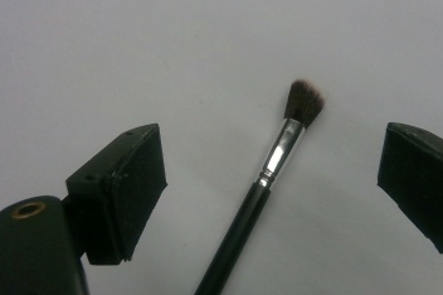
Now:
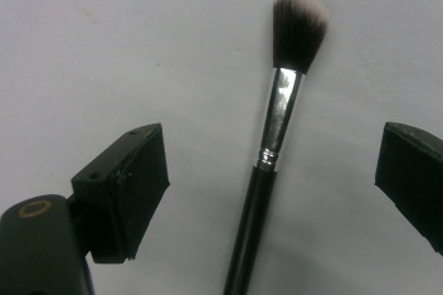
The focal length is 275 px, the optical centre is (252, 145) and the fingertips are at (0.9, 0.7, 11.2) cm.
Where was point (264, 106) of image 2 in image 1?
[271, 143]
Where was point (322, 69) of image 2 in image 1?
[316, 132]
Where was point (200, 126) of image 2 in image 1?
[218, 146]
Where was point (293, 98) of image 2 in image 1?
[294, 140]
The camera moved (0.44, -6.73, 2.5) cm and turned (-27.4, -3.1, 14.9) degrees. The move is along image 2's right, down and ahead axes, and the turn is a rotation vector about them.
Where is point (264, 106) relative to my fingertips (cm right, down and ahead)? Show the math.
Match in image 1: (271, 143)
Lens distortion: small
Corrected for the turn = (271, 143) rotated by (27.4, 3.1, -14.9) degrees = (269, -7)
Shift in y = -7 - 106 = -113 px
Pixels from centre = -7 - 145 = -152 px
Depth = (focal length · move down - pixels from centre · move ahead) / shift = (275 · (-6.73) - (-152) · 2.5) / (-113) = (-1850.75 - (-380)) / (-113) = -1470.75 / (-113) = 13.0 cm
Right of the camera = (x - centre x) · depth / focal length = (264 - 252) · 13.0 / 275 = 0.6 cm
Down from the camera = (y - centre y) · depth / focal length = (106 - 145) · 13.0 / 275 = -1.8 cm
Offset = (right, down, depth) - fingertips = (0.6, -1.8, 13.0) - (0.9, 0.7, 11.2) = (-0.3, -2.5, 1.8) cm
Between the fingers? no
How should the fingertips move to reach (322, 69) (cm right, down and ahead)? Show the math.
Match in image 1: (316, 132)
Lens distortion: small
Corrected for the turn = (316, 132) rotated by (27.4, 3.1, -14.9) degrees = (319, -37)
Shift in y = -37 - 69 = -106 px
Pixels from centre = -37 - 145 = -182 px
Depth = (focal length · move down - pixels from centre · move ahead) / shift = (275 · (-6.73) - (-182) · 2.5) / (-106) = (-1850.75 - (-455)) / (-106) = -1395.75 / (-106) = 13.2 cm
Right of the camera = (x - centre x) · depth / focal length = (322 - 252) · 13.2 / 275 = 3.4 cm
Down from the camera = (y - centre y) · depth / focal length = (69 - 145) · 13.2 / 275 = -3.6 cm
Offset = (right, down, depth) - fingertips = (3.4, -3.6, 13.2) - (0.9, 0.7, 11.2) = (2.5, -4.3, 2.0) cm
Between the fingers? no
